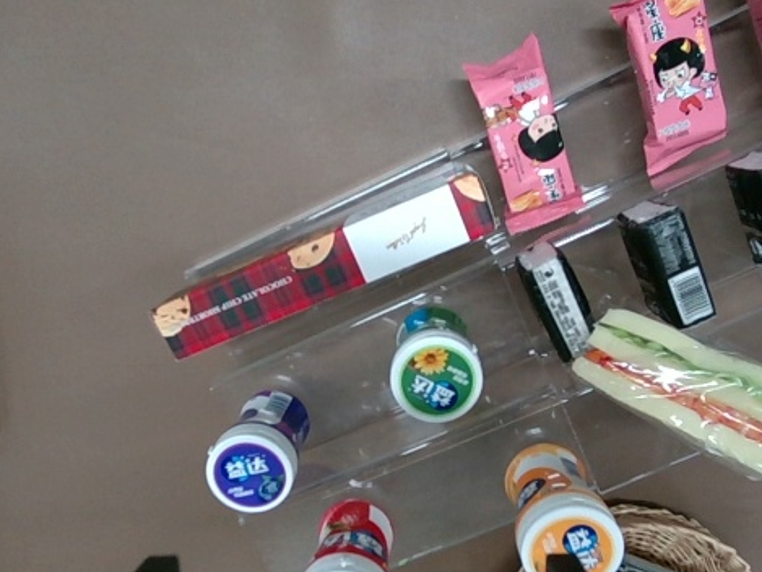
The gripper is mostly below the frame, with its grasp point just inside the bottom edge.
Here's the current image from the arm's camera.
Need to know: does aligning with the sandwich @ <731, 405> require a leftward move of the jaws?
nope
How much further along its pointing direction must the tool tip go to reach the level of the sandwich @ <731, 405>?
16.7 centimeters
